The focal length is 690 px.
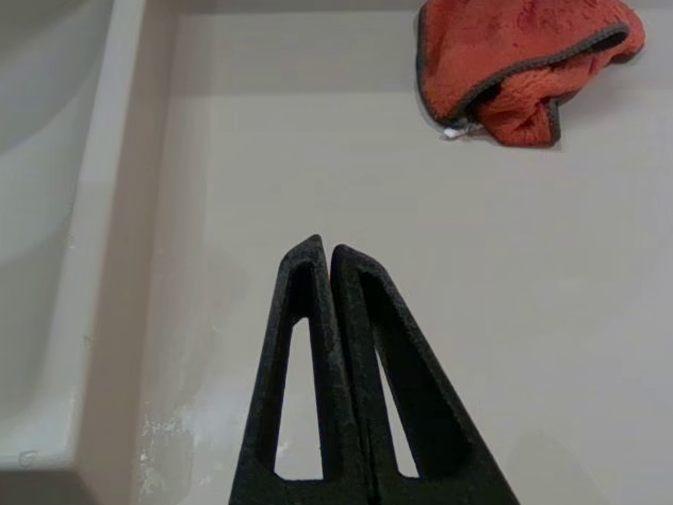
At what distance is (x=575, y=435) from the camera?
0.26m

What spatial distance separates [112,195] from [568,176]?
0.706 feet

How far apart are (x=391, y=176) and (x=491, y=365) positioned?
0.357ft

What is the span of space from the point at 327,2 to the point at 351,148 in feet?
0.41

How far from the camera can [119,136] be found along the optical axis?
0.27m

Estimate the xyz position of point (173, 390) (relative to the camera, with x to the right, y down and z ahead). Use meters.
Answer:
(-0.064, 0.054, 0.260)

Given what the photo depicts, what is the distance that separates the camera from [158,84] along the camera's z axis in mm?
340

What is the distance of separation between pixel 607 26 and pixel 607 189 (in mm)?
82

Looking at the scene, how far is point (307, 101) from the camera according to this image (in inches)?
14.47

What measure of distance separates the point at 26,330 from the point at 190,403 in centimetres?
9.1

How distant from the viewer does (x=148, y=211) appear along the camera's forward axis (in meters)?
0.30

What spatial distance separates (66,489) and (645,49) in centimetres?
37.7

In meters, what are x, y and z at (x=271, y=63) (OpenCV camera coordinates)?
(-0.037, -0.105, 0.385)

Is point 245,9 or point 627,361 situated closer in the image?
point 627,361

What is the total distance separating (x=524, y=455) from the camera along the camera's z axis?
251mm

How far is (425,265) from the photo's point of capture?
30.4 centimetres

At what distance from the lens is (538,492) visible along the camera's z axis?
24.2 cm

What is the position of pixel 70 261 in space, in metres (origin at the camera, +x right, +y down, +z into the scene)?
(-0.092, 0.003, 0.229)

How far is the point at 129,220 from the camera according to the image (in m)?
0.27

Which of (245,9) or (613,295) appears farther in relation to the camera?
(245,9)
